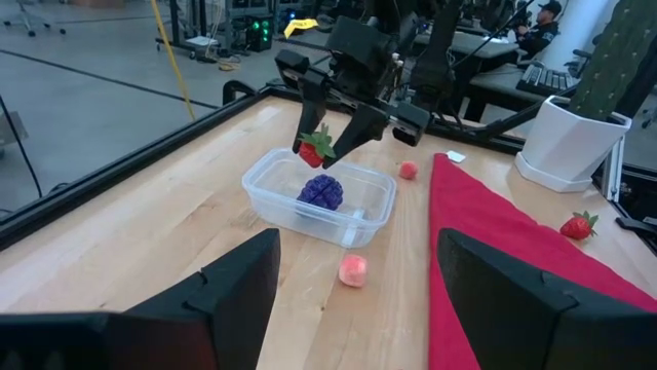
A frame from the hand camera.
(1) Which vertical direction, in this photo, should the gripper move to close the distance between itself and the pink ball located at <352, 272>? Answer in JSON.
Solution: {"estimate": "down"}
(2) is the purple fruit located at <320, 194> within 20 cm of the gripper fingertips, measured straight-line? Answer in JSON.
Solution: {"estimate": false}
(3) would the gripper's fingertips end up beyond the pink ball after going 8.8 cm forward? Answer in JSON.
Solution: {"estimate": false}
